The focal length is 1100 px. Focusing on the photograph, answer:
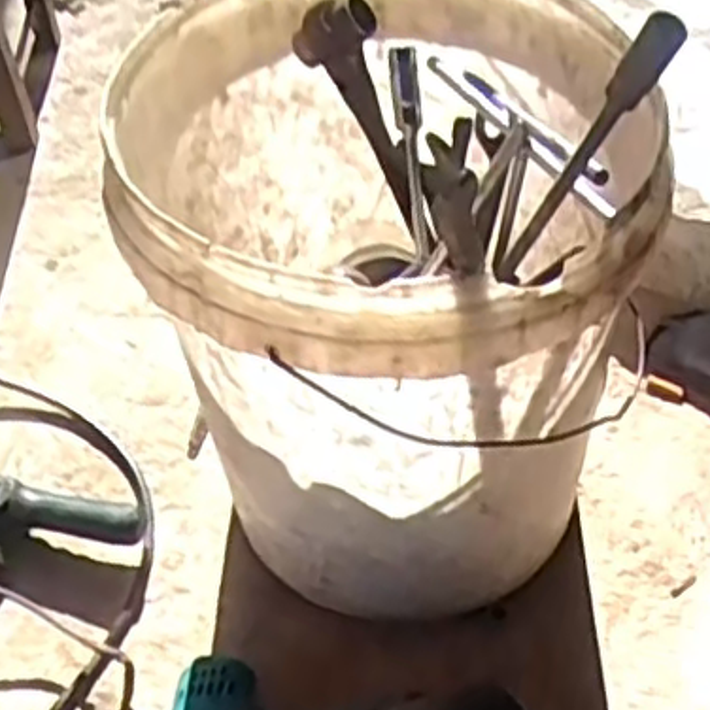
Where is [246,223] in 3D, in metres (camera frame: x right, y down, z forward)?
(-0.078, -0.094, 0.808)

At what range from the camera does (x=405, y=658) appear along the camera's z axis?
767mm

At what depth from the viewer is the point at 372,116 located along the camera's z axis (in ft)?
2.44

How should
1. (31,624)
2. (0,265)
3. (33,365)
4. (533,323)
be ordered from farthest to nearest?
(0,265), (33,365), (31,624), (533,323)

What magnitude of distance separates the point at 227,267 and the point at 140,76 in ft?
0.62

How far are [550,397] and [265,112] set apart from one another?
0.31m

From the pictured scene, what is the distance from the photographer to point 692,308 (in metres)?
0.94

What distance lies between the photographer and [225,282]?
540mm

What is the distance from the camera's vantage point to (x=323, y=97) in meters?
0.78

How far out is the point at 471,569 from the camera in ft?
2.35

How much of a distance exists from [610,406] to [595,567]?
0.534 feet

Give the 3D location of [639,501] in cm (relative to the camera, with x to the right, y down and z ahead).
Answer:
(21.6, 11.1, 82.3)

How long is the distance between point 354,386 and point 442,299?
0.224 feet

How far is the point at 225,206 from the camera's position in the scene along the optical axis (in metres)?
0.78

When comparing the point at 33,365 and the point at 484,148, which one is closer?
the point at 484,148

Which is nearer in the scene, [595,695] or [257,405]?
[257,405]

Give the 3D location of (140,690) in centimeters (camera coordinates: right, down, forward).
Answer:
(-15.0, 23.5, 77.2)

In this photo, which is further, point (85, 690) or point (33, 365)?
point (33, 365)

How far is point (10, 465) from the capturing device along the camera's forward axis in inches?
35.52

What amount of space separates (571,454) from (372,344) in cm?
23.2

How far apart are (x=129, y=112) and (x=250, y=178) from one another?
0.15m

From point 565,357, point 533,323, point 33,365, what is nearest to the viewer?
point 533,323

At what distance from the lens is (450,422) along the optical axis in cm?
59.2
